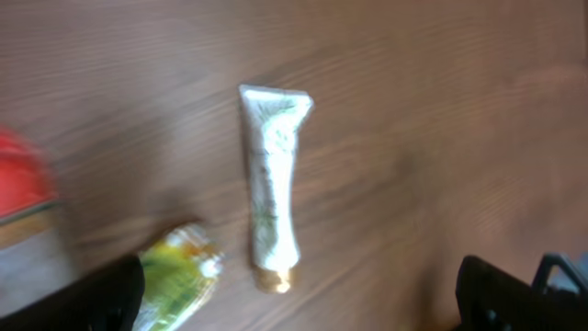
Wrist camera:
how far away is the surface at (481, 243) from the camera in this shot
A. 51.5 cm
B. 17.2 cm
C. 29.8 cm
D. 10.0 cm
A. 51.5 cm
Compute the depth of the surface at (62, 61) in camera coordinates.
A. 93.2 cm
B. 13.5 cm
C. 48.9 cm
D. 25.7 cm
D. 25.7 cm
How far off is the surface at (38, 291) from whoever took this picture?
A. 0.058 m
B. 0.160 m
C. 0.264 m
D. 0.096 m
C. 0.264 m
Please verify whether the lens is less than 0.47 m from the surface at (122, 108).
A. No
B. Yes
B. Yes
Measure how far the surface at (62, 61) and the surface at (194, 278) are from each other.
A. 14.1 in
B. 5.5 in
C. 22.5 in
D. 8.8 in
D. 8.8 in
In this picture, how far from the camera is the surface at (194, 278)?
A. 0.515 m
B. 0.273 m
B. 0.273 m
